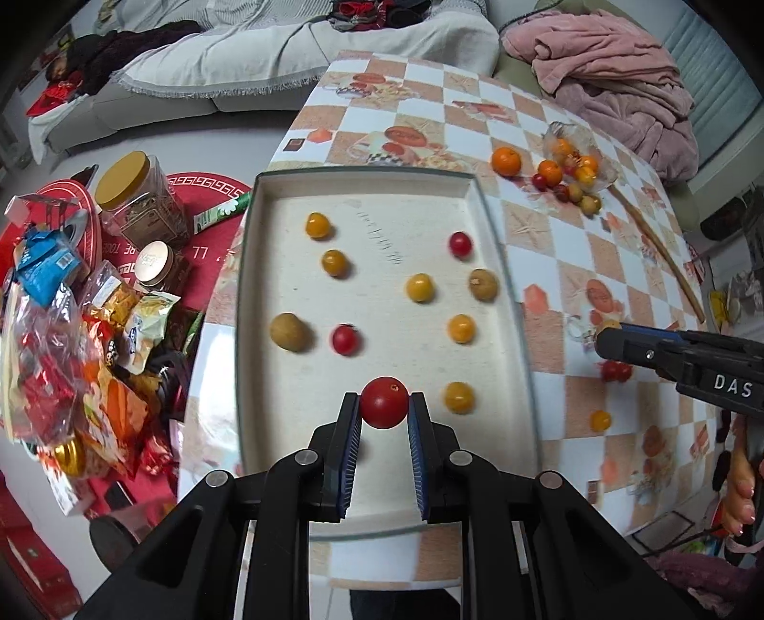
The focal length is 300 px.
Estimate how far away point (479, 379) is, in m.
0.230
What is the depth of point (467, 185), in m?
0.269
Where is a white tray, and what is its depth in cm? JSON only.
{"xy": [394, 218], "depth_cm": 26.3}
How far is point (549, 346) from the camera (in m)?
0.252
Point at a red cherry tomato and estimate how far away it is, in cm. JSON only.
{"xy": [383, 405], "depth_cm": 11.0}
